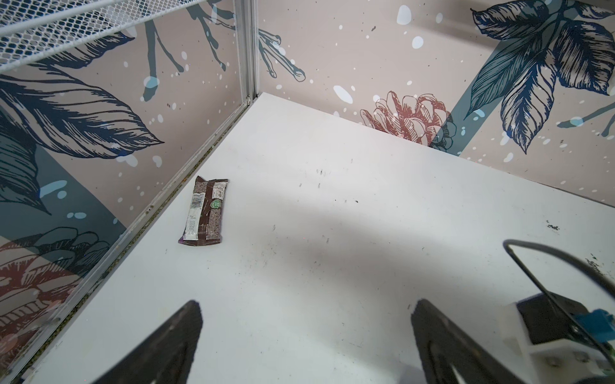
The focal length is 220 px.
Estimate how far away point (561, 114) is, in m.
0.496
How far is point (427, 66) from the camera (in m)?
0.506
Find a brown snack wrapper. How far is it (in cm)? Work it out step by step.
Location: (203, 223)
Edges: (199, 245), (206, 180)
Size in pixels = sqrt((206 - 199)**2 + (245 - 180)**2) = 65 px
Physical size ~ 11.2 cm
Distance = focal length * physical size / size in pixels = 220 * 11.2 / 65 = 37.9 cm
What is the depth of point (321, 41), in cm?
53.0
